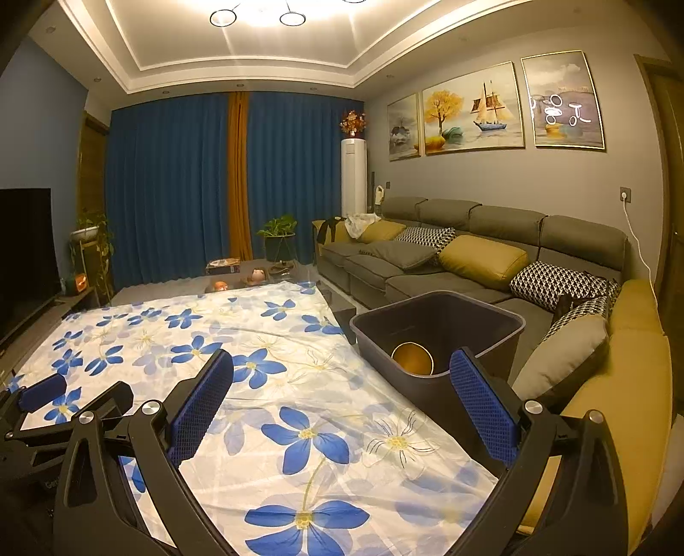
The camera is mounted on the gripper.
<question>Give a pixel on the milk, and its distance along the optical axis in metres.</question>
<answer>no milk visible</answer>
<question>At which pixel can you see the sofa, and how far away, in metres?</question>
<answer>500,222, 1.64 m</answer>
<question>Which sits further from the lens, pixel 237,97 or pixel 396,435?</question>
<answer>pixel 237,97</answer>
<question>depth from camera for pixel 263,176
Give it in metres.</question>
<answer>3.12 m</answer>
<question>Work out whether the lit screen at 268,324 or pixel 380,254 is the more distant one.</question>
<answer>not found</answer>
